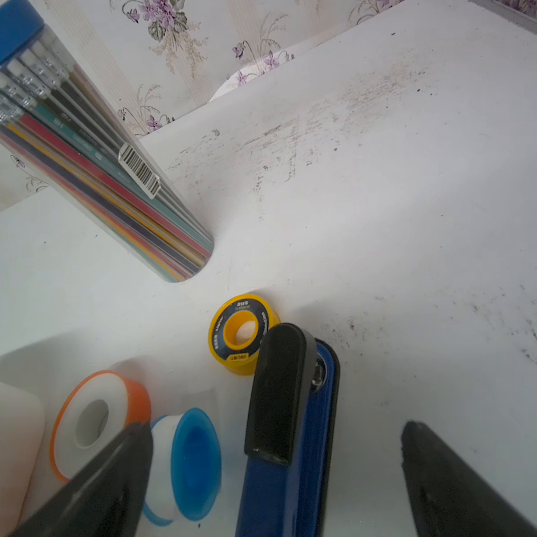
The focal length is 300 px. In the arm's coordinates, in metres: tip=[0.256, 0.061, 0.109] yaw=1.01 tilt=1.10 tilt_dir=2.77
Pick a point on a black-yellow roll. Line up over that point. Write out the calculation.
Black-yellow roll: at (239, 332)
Where the gripper would land: (335, 463)
Offset right in the image: about -0.062 m
Offset up in the image: about 0.082 m
Image right, in the arm's axes = (cos(yaw), sin(yaw)) = (cos(1.01), sin(1.01)) = (0.532, 0.847)
Image up, in the arm's axes = (-sin(yaw), cos(yaw)) = (-0.847, 0.532)
Move = offset right * image right + offset up * image up = -0.062 * (0.532, 0.847) + 0.082 * (-0.847, 0.532) = (-0.102, -0.009) m
Goal = tip + move = (0.256, 0.061) + (-0.102, -0.009) = (0.154, 0.052) m
Length of the move = sqrt((-0.102)^2 + (-0.009)^2) = 0.102 m
Lined up before the move (within 0.02 m)? 0.102 >= 0.02, so no
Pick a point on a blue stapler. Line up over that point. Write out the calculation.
Blue stapler: at (284, 466)
Where the gripper would land: (335, 463)
Offset right in the image: about -0.015 m
Offset up in the image: about -0.003 m
Image right, in the arm's axes = (cos(yaw), sin(yaw)) = (cos(1.01), sin(1.01)) = (0.532, 0.847)
Image up, in the arm's axes = (-sin(yaw), cos(yaw)) = (-0.847, 0.532)
Move = offset right * image right + offset up * image up = -0.015 * (0.532, 0.847) + (-0.003) * (-0.847, 0.532) = (-0.005, -0.014) m
Goal = tip + move = (0.256, 0.061) + (-0.005, -0.014) = (0.251, 0.047) m
Length of the move = sqrt((-0.005)^2 + (-0.014)^2) = 0.015 m
Lined up before the move (within 0.02 m)? 0.015 < 0.02, so yes
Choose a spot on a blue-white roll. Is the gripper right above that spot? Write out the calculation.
Blue-white roll: at (190, 460)
Where the gripper would land: (335, 463)
Offset right in the image: about -0.076 m
Offset up in the image: about 0.001 m
Image right, in the arm's axes = (cos(yaw), sin(yaw)) = (cos(1.01), sin(1.01)) = (0.532, 0.847)
Image up, in the arm's axes = (-sin(yaw), cos(yaw)) = (-0.847, 0.532)
Move = offset right * image right + offset up * image up = -0.076 * (0.532, 0.847) + 0.001 * (-0.847, 0.532) = (-0.041, -0.064) m
Goal = tip + move = (0.256, 0.061) + (-0.041, -0.064) = (0.215, -0.003) m
Length of the move = sqrt((-0.041)^2 + (-0.064)^2) = 0.076 m
Lined up (within 0.02 m)? 0.076 >= 0.02, so no
